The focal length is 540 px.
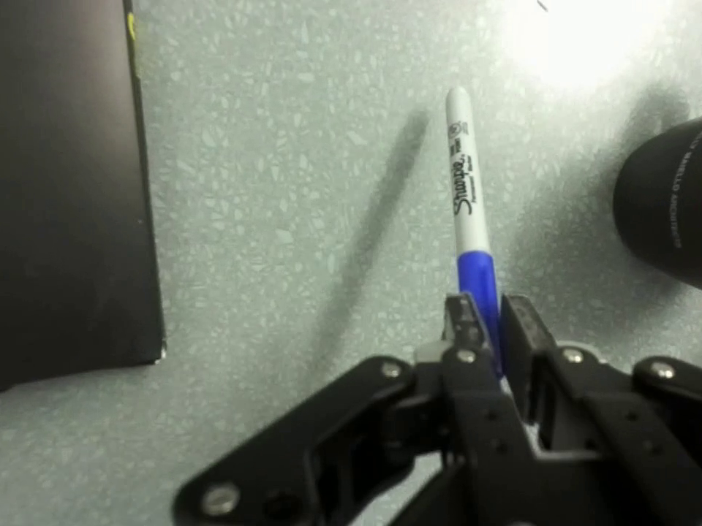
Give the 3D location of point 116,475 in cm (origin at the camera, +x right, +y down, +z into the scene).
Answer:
(-11.1, 10.2, 26.4)

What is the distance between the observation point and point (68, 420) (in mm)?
259

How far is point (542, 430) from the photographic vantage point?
0.419ft

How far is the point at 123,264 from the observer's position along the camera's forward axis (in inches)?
9.09

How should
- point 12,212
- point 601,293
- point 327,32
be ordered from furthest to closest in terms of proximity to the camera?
point 601,293 > point 327,32 > point 12,212

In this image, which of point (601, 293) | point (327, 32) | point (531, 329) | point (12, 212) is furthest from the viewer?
point (601, 293)

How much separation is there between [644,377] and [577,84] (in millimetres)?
194

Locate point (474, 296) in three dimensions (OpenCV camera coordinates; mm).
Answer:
(41, 11, 175)

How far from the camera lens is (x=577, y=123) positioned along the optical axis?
26.3 cm

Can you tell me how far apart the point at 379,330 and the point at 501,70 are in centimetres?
14.1

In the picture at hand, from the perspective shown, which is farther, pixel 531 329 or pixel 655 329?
pixel 655 329

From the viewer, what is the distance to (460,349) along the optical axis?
0.423 ft

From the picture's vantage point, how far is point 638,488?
76 mm

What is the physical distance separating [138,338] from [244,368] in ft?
0.167

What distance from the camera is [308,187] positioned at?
25.5 centimetres

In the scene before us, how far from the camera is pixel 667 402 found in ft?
0.354

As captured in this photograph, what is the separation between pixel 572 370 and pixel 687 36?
23.6 centimetres

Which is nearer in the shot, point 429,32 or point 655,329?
point 429,32

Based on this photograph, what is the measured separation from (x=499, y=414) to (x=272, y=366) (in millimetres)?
182

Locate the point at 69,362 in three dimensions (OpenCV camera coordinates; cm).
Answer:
(-11.5, 4.1, 22.9)

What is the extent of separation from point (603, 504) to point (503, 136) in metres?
0.208

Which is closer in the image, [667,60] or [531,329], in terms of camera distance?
[531,329]

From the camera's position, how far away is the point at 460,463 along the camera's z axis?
8.8cm
